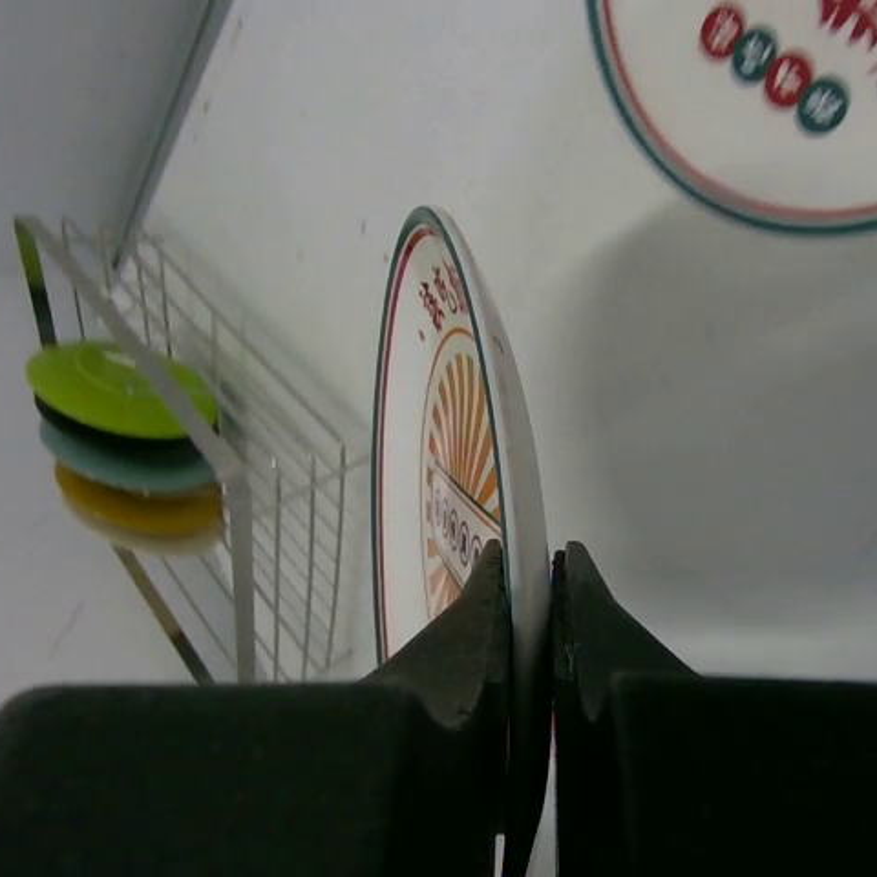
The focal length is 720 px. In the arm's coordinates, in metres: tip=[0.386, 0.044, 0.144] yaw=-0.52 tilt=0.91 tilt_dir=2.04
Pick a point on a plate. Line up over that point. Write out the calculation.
Plate: pixel (824, 117)
Where the gripper would land: (859, 392)
Error right in the image ≈ -0.017 m
Error up in the image ≈ 0.087 m
Image right, in the arm's axes = (cos(yaw), sin(yaw)) = (cos(-0.52), sin(-0.52)) = (0.868, -0.497)
Image up, in the arm's axes = (-sin(yaw), cos(yaw)) = (0.497, 0.868)
Move = error right × image right + error up × image up = -0.017 × (0.868, -0.497) + 0.087 × (0.497, 0.868) = (0.028, 0.084) m
Goal = tip + move = (0.386, 0.044) + (0.028, 0.084) = (0.414, 0.128) m
Length of the move = √(0.028² + 0.084²) = 0.089 m
Lined up before the move (within 0.02 m)? 0.089 ≥ 0.02, so no
